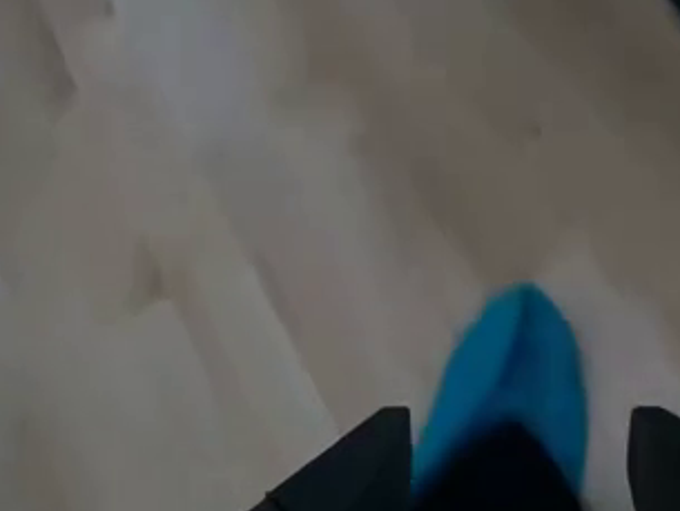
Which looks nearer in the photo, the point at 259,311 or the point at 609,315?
the point at 609,315

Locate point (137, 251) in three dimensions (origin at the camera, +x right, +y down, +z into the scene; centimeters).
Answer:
(-10.4, -0.1, 40.1)

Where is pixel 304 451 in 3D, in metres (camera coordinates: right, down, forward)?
(-0.015, 0.085, 0.315)

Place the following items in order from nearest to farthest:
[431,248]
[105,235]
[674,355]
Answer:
[674,355] → [431,248] → [105,235]

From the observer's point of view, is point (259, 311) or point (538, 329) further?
point (259, 311)

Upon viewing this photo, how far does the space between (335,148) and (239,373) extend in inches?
4.73

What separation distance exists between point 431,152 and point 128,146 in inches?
7.20

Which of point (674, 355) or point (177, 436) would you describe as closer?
point (674, 355)

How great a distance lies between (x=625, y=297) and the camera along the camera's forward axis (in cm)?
28.1

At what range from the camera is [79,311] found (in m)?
0.40

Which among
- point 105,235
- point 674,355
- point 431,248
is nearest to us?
point 674,355

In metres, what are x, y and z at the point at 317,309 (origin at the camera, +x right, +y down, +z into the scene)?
(-0.009, 0.025, 0.340)

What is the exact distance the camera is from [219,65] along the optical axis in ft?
1.41

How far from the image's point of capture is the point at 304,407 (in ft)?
1.06

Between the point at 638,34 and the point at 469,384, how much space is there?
18.2 centimetres

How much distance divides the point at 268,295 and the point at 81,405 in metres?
0.11

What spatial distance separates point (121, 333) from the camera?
1.259 feet

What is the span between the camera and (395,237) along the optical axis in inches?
13.27

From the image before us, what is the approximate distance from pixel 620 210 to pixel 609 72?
7.0 cm

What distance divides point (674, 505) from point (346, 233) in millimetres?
274

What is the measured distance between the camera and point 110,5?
489mm

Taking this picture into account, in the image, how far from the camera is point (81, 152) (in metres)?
0.45

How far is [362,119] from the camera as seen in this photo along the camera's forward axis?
0.37m
